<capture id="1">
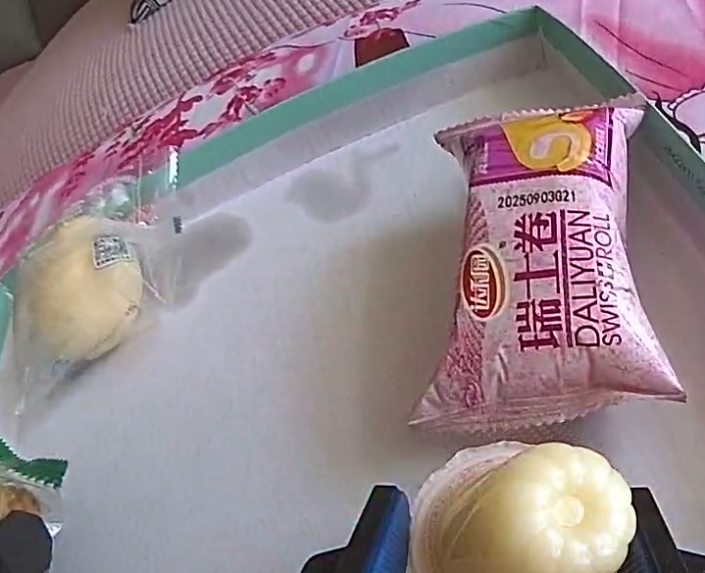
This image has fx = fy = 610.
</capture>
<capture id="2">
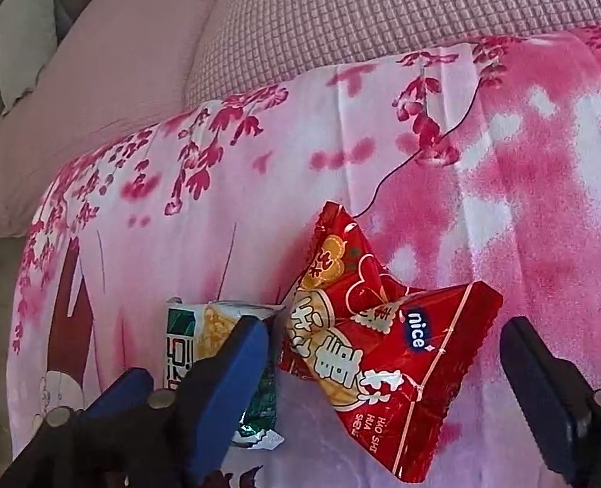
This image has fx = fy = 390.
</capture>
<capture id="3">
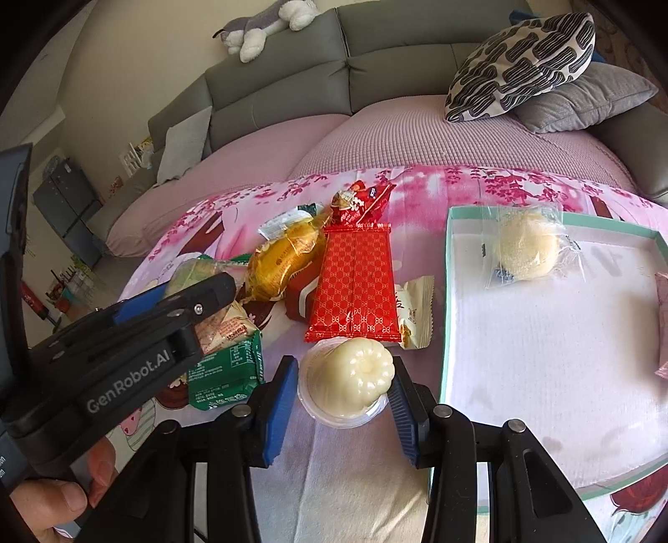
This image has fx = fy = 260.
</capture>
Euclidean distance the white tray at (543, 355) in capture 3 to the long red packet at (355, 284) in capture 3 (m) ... 0.148
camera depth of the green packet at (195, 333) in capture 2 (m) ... 0.168
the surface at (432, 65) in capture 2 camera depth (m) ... 0.164
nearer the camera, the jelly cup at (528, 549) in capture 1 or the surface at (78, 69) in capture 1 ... jelly cup at (528, 549) in capture 1
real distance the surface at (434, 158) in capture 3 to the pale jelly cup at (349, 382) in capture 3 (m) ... 0.382
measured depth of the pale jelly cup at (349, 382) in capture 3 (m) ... 0.094
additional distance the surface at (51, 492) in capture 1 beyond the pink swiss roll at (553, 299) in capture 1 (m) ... 0.035
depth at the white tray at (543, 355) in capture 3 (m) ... 0.134
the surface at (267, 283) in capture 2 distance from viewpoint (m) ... 0.181
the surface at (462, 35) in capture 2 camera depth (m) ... 0.167
